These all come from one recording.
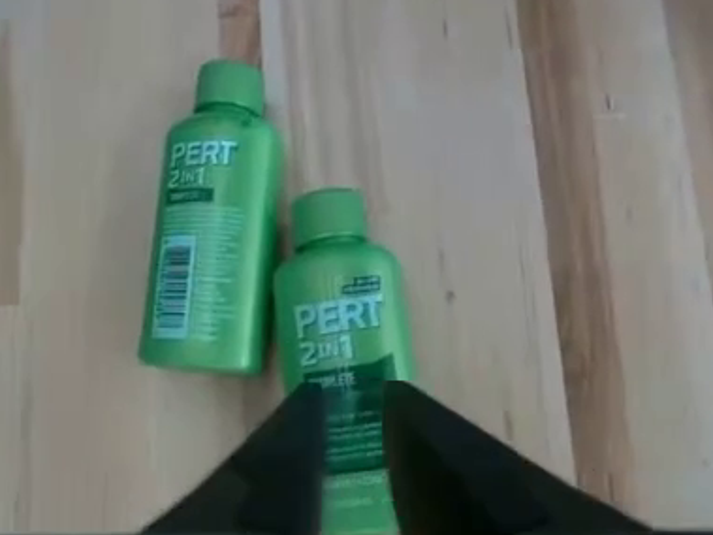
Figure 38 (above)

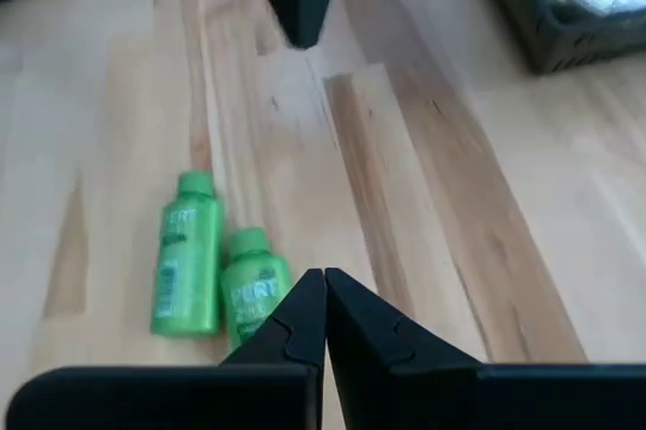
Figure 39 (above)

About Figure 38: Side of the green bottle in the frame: left.
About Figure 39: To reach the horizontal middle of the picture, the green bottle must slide right.
